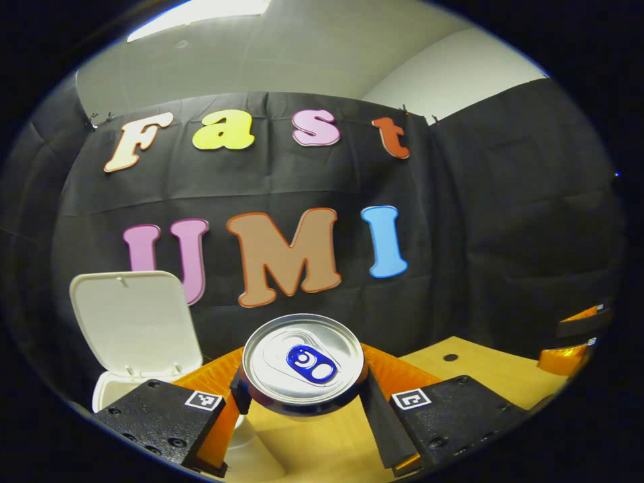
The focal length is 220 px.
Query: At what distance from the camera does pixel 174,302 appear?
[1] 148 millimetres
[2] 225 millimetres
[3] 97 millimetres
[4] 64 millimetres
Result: [2] 225 millimetres
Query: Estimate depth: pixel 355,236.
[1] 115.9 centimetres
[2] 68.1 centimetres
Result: [2] 68.1 centimetres
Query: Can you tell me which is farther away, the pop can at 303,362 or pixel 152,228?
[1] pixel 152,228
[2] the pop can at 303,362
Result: [1] pixel 152,228
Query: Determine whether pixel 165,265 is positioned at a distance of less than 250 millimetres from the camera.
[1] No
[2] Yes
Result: [1] No
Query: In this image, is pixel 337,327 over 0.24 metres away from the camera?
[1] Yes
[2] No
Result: [2] No
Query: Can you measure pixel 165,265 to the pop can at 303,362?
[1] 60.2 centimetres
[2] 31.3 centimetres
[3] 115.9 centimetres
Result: [1] 60.2 centimetres
